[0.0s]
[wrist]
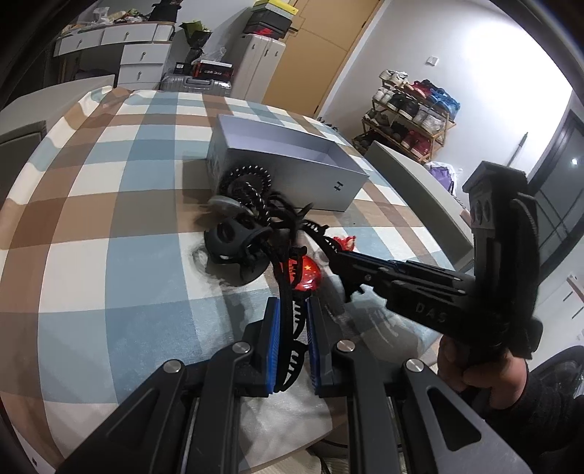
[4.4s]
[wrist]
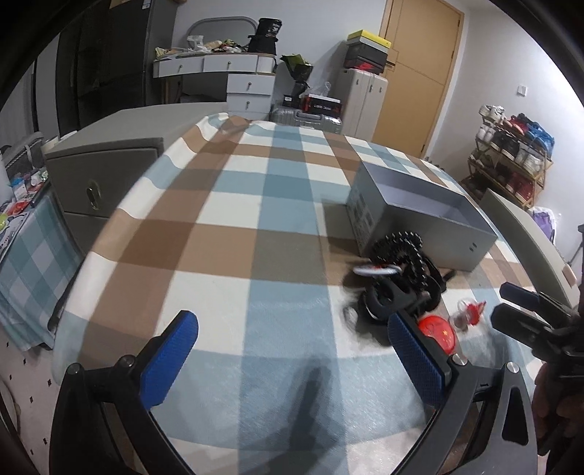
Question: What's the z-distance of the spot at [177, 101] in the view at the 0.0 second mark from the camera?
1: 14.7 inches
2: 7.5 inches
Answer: 1

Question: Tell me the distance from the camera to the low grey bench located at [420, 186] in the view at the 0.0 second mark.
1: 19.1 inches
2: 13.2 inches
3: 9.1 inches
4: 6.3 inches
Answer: 1

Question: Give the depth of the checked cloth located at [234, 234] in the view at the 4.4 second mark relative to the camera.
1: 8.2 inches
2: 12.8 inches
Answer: 1

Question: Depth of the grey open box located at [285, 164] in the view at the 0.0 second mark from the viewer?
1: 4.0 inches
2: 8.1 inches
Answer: 2

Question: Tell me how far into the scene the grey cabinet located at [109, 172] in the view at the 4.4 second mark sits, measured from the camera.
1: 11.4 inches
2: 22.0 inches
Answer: 1

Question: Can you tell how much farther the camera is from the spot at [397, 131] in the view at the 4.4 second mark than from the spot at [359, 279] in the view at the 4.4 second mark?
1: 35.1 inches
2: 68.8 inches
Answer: 2

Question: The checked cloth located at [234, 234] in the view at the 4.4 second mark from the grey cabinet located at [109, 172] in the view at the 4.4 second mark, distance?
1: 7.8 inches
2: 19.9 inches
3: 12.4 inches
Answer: 3

